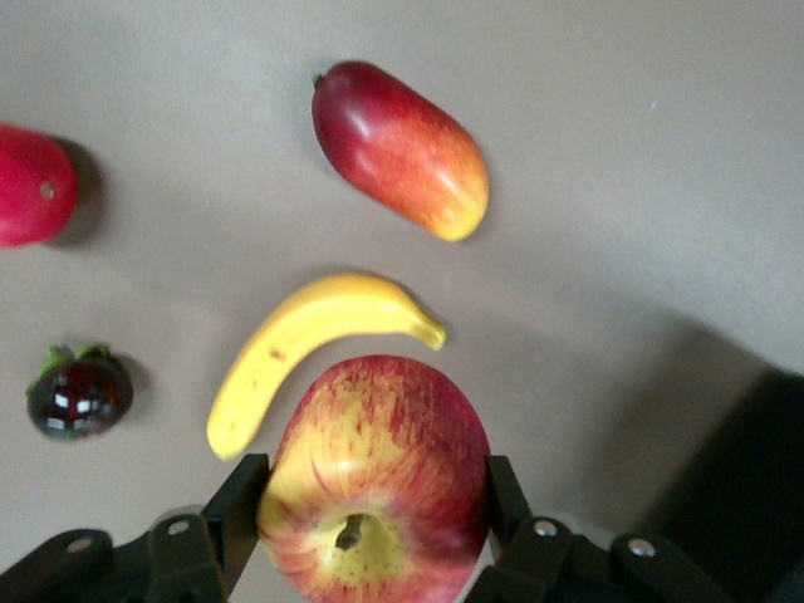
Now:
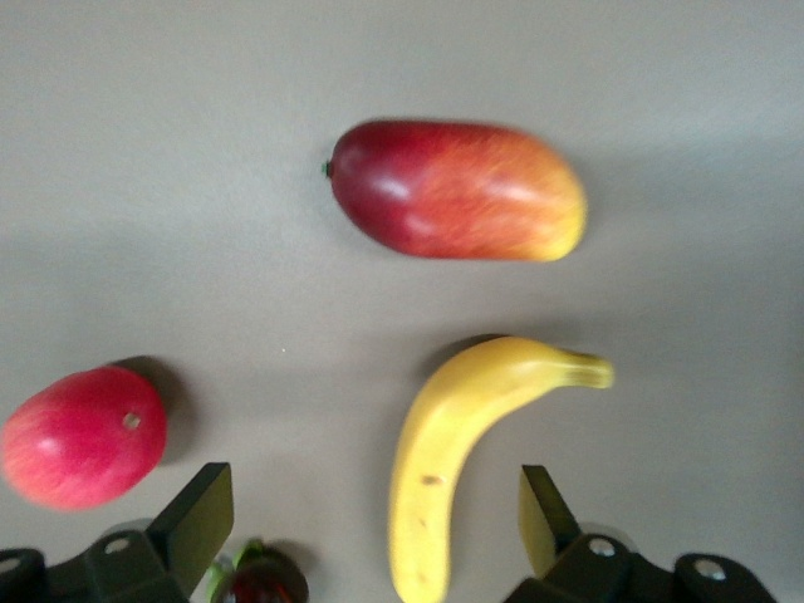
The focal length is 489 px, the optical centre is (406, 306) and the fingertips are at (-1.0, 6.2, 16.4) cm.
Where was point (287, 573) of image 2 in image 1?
[121, 380]
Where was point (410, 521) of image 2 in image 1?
[245, 379]
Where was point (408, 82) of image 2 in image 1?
[411, 51]
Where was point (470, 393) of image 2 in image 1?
[339, 304]
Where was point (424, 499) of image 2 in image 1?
[265, 367]
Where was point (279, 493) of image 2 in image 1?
[144, 315]
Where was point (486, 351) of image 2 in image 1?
[366, 280]
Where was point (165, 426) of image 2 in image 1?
[71, 211]
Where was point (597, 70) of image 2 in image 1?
[545, 123]
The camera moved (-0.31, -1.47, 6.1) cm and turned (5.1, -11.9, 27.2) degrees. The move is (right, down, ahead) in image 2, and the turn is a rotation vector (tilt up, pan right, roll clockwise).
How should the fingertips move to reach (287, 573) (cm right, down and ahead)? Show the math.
Match in image 1: (121, 380)
Lens distortion: small
Corrected for the turn = (121, 380) rotated by (-5.1, 11.9, -27.2) degrees = (304, 509)
Parallax in y = 509 − 573 = -64 px
Pixels from centre = 509 − 306 = 203 px
Depth = (focal length × move down − pixels from centre × move ahead) / parallax = (489 × (-1.47) − 203 × 6.1) / (-64) = (-718.83 − 1238.3) / (-64) = -1957.13 / (-64) = 30.6 cm
Right of the camera ≈ -7.5 cm
Down from the camera ≈ 16.9 cm
From the fingertips = (right, down, depth) − fingertips = (-7.5, 16.9, 30.6) − (-1.0, 6.2, 16.4) = (-6.5, 10.7, 14.2) cm
Would closing now pinch that exact spot? no
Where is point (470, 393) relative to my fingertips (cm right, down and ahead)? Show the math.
Match in image 1: (339, 304)
Lens distortion: small
Corrected for the turn = (339, 304) rotated by (-5.1, 11.9, -27.2) degrees = (454, 353)
Parallax in y = 353 − 393 = -40 px
Pixels from centre = 353 − 306 = 47 px
Depth = (focal length × move down − pixels from centre × move ahead) / parallax = (489 × (-1.47) − 47 × 6.1) / (-40) = (-718.83 − 286.7) / (-40) = -1005.53 / (-40) = 25.1 cm
Right of the camera = (x − centre x) × depth / focal length = (470 − 406) × 25.1 / 489 = 3.3 cm
Down from the camera = (y − centre y) × depth / focal length = (393 − 306) × 25.1 / 489 = 4.5 cm
From the fingertips = (right, down, depth) − fingertips = (3.3, 4.5, 25.1) − (-1.0, 6.2, 16.4) = (4.3, -1.7, 8.7) cm
Would closing now pinch that exact spot? no
